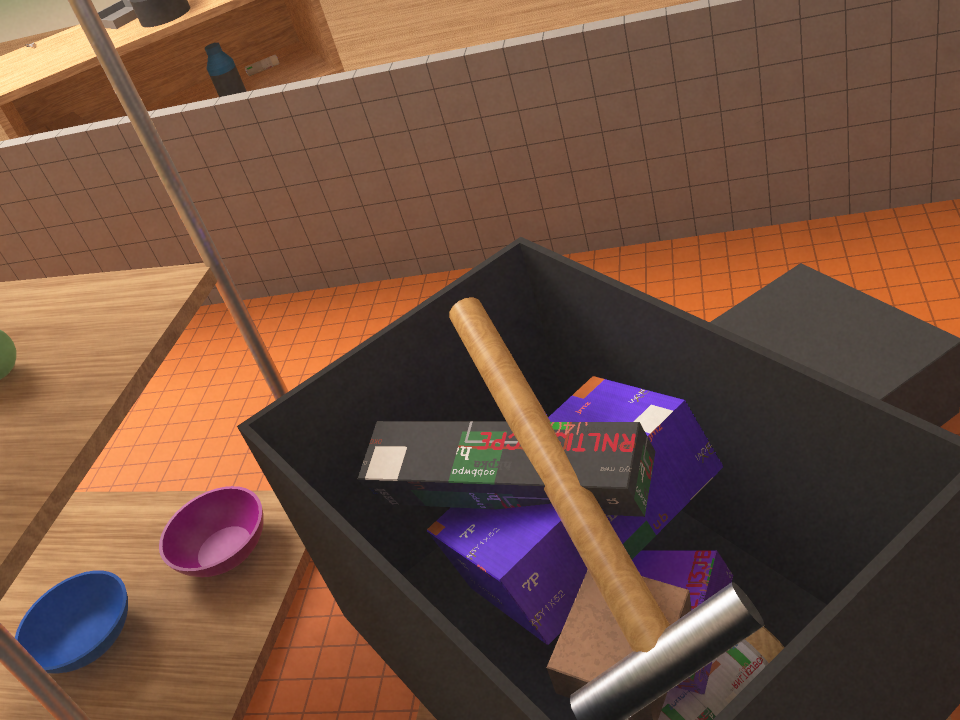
- The hammer at column 604, row 552 — depth, in millimeters?
- about 556 millimeters
- The bowl at column 75, row 621 — depth, in millimeters?
- about 850 millimeters
- The spot at pixel column 227, row 104 — depth, in millimeters?
- about 1051 millimeters
- The box at column 503, row 465 — depth, in millimeters?
- about 617 millimeters
- The spot at pixel column 494, row 479 — depth, in millimeters?
- about 614 millimeters
- The spot at pixel column 871, row 457 — depth, in millimeters?
- about 562 millimeters
